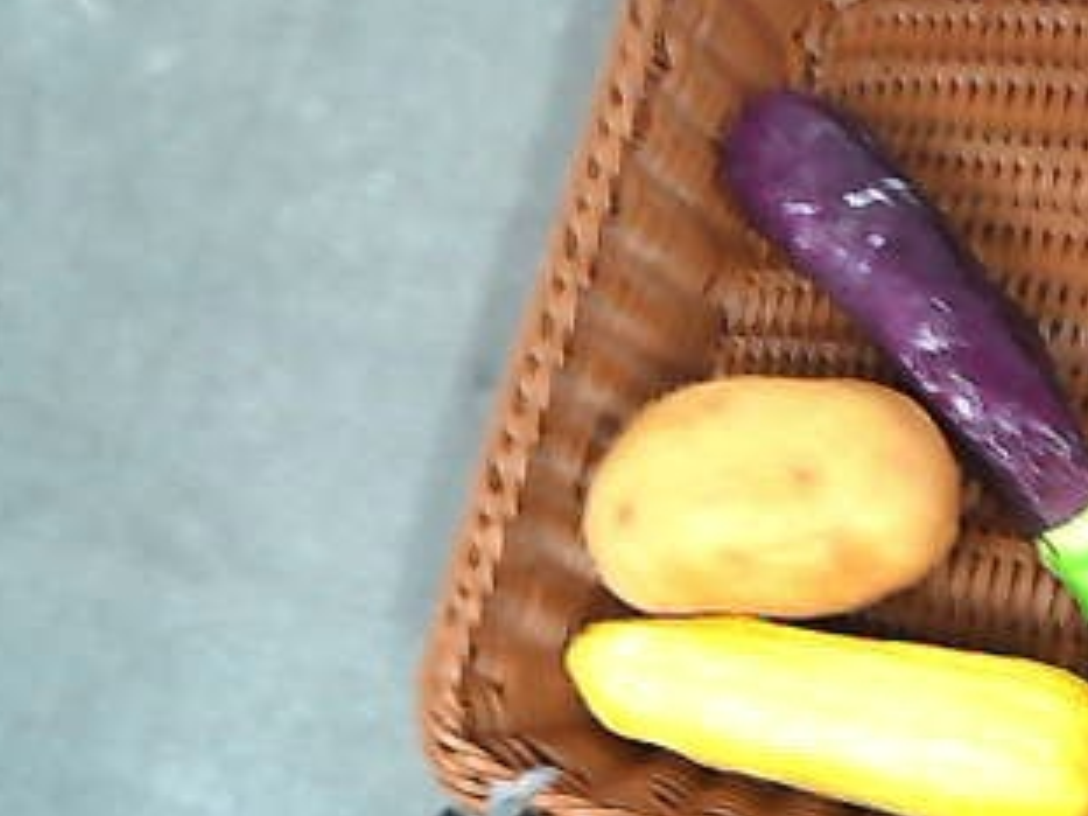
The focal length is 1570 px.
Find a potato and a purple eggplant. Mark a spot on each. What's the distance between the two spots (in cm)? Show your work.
Potato: at (785, 499), depth ≈ 36.7 cm
Purple eggplant: at (816, 183), depth ≈ 40.4 cm
Offset in the image plane ≈ 8.3 cm
Depth offset = 40.4 - 36.7 = 3.7 cm
Distance = sqrt(offset in the image plane^2 + depth offset^2) = sqrt(8.3^2 + 3.7^2) = 9.1 cm
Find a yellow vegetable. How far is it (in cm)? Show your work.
Pixel: (995, 751)
Edges: (832, 796), (864, 638)
Size in the image = sqrt((864 - 832)^2 + (796 - 638)^2) = 161 px
Actual size ≈ 3.8 cm
Distance from the camera = focal length * actual size / size in the image = 1570 * 3.8 / 161 = 37.1 cm
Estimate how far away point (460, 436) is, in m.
0.481
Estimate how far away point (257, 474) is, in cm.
50.2
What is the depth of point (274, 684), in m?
0.480
